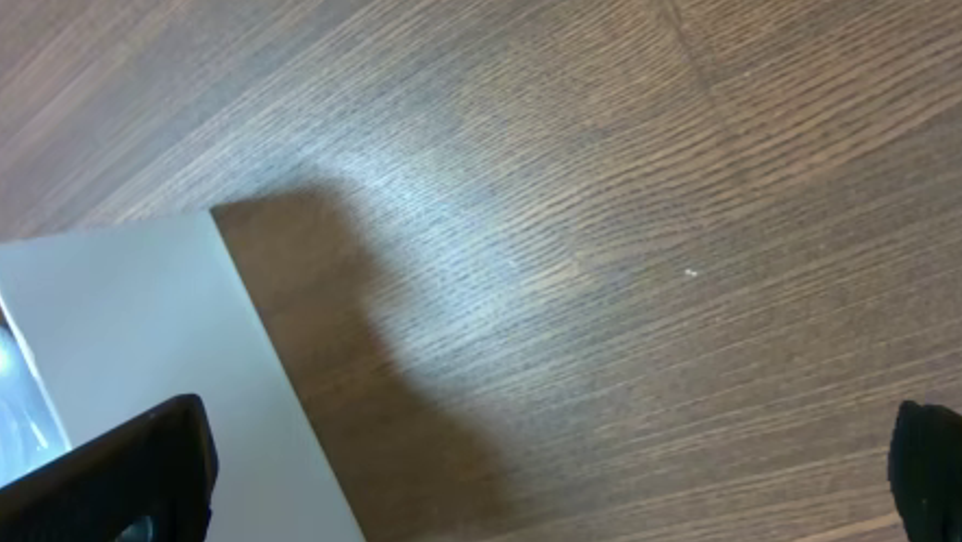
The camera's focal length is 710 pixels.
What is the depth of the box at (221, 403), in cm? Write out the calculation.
True span ≈ 18.0 cm
Opposite edges: (14, 242), (344, 498)
Apparent span = √((344 - 14)² + (498 - 242)²) = 418 px
Depth = focal length · true span / apparent span = 710 · 18.0 / 418 = 30.6 cm
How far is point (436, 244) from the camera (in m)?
0.31
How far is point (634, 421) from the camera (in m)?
0.28
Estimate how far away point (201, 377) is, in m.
0.31
